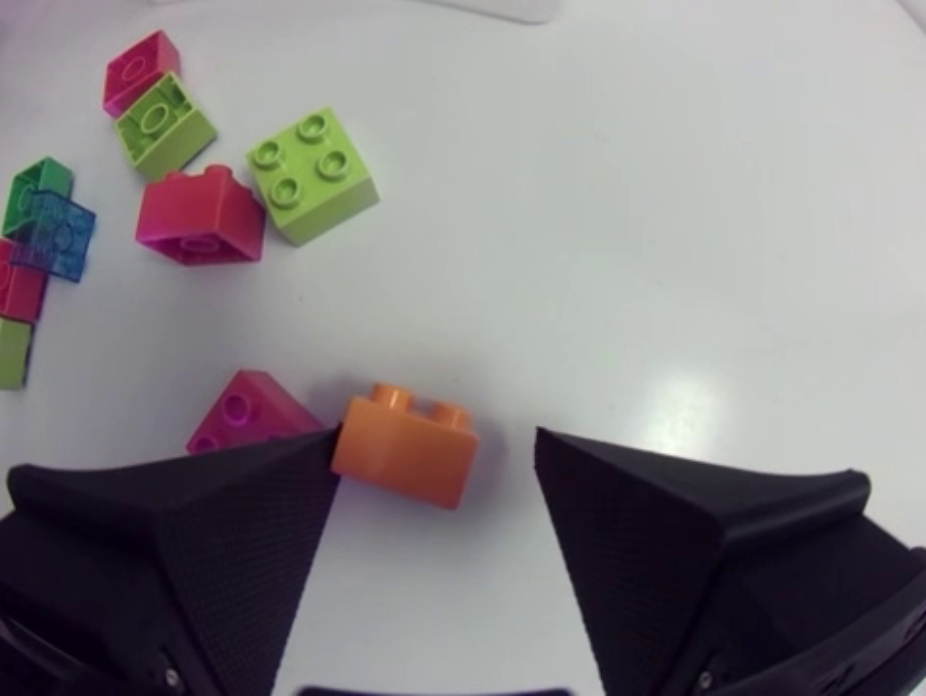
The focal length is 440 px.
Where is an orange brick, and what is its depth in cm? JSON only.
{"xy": [405, 444], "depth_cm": 10.4}
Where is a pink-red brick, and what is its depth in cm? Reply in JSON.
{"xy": [248, 410], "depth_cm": 11.0}
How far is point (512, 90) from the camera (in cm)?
14.5
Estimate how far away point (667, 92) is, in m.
0.145
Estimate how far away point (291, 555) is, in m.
0.083
